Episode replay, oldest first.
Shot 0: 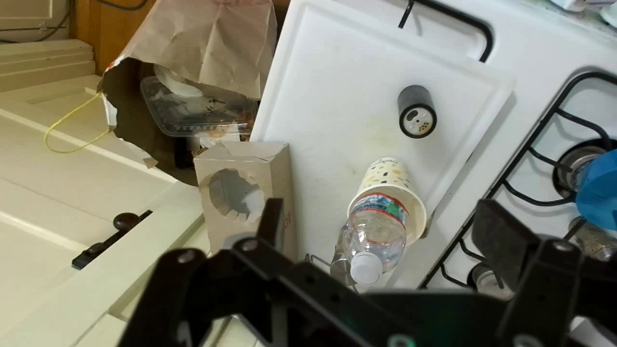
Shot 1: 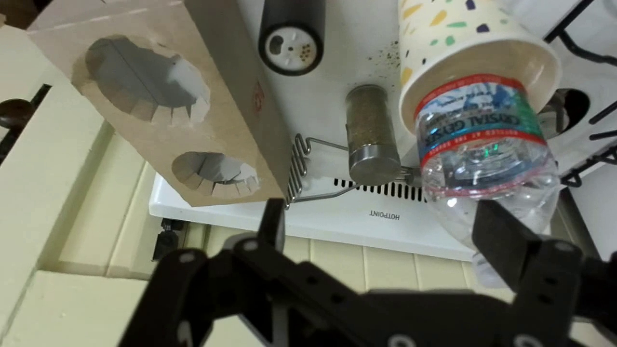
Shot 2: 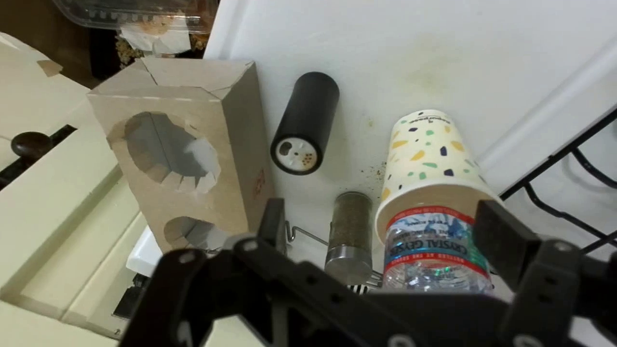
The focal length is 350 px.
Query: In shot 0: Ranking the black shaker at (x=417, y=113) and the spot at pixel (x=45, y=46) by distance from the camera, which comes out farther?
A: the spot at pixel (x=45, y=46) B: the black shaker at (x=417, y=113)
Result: A
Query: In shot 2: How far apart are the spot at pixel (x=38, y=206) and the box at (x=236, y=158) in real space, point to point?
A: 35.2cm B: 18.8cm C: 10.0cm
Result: A
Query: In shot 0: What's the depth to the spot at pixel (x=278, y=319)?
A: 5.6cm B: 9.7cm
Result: B
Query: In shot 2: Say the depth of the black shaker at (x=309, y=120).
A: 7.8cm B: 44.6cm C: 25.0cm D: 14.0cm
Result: C
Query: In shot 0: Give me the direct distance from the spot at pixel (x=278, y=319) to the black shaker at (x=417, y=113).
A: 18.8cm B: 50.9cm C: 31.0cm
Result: C
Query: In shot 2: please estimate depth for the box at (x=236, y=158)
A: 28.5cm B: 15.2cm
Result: A
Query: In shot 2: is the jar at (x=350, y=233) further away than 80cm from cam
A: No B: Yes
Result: A
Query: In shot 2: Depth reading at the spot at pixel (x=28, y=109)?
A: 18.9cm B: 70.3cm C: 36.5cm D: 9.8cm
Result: B
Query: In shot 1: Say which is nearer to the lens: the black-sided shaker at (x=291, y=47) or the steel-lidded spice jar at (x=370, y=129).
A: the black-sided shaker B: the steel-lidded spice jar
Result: A
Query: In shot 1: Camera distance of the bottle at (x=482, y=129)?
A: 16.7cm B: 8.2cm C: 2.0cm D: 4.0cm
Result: A
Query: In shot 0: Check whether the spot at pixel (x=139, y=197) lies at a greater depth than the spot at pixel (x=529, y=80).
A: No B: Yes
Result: B
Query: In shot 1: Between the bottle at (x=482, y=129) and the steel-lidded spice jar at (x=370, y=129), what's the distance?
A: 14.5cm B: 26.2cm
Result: A
